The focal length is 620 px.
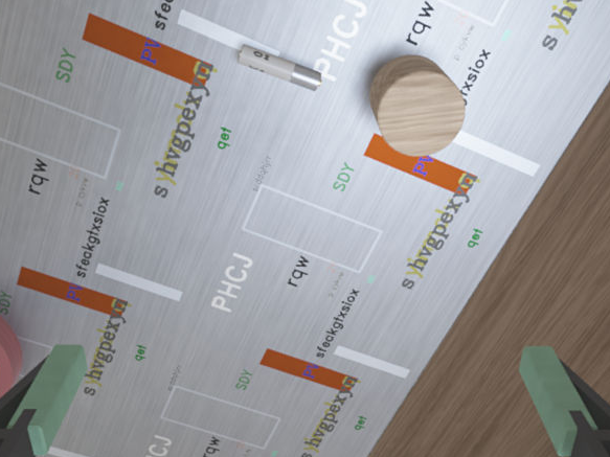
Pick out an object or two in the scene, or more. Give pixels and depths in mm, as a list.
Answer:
- battery (279, 67): 325 mm
- cylinder (416, 106): 305 mm

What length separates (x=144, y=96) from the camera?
1.123ft

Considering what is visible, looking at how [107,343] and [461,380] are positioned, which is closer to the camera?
[107,343]

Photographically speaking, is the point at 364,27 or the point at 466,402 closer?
the point at 364,27

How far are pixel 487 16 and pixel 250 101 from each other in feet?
0.44

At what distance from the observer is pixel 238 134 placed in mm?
352

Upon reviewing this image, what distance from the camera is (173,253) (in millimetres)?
387

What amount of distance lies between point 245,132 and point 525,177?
0.17 meters

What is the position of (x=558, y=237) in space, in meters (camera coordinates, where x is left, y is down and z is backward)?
(-0.593, 0.022, -1.456)

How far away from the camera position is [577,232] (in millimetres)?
1450

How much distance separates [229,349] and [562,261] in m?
1.26

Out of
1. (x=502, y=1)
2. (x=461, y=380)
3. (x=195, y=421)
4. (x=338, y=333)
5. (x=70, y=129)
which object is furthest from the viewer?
(x=461, y=380)

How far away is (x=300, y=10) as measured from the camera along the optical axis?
32.3 centimetres

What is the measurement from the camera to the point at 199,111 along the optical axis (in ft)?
1.14

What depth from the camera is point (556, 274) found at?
1501mm

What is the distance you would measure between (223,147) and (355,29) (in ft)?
0.32

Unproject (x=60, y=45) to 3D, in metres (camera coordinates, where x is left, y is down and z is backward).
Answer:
(0.129, -0.096, -0.330)

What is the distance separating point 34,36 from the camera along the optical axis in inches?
12.89
